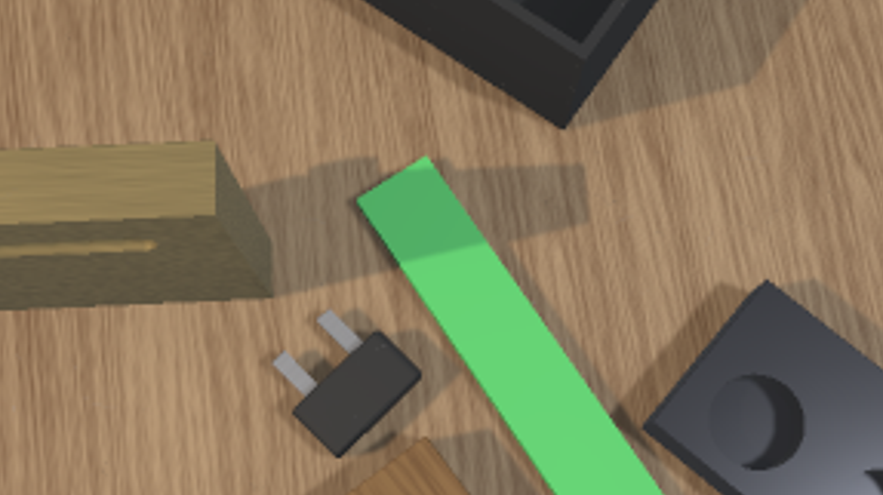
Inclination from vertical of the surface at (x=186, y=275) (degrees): 0 degrees
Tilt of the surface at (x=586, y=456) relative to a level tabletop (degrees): 0 degrees
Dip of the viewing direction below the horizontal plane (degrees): 73 degrees
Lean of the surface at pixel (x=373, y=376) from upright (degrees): 90 degrees
